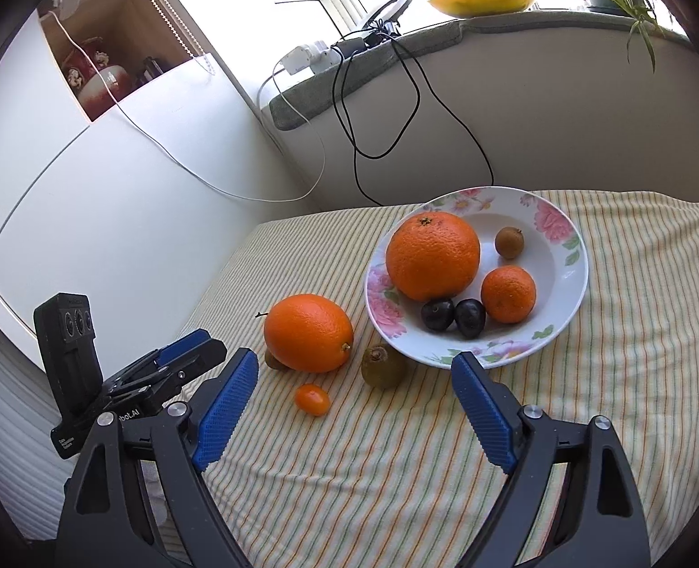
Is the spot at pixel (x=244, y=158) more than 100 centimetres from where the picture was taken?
nope
